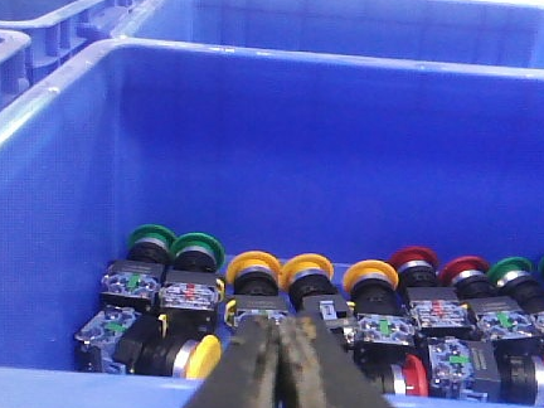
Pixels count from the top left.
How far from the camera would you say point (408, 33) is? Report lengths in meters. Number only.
0.692

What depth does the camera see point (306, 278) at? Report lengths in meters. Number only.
0.402

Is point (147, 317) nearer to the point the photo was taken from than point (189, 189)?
Yes

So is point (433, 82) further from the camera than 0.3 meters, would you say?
Yes

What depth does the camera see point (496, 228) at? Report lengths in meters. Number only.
0.457

